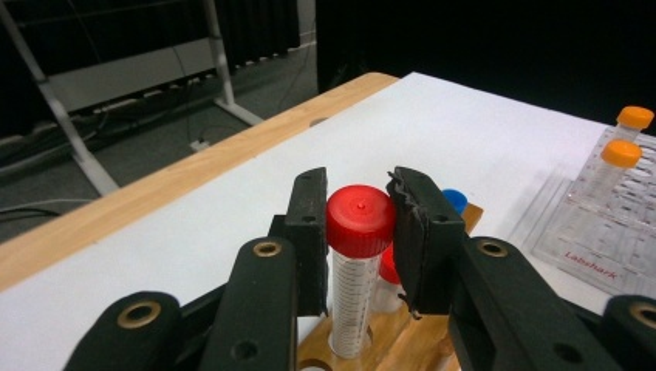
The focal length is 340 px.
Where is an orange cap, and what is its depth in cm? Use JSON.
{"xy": [622, 152], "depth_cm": 23.4}
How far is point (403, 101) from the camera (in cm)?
57.3
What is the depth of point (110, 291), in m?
0.29
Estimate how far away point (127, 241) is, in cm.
33.2
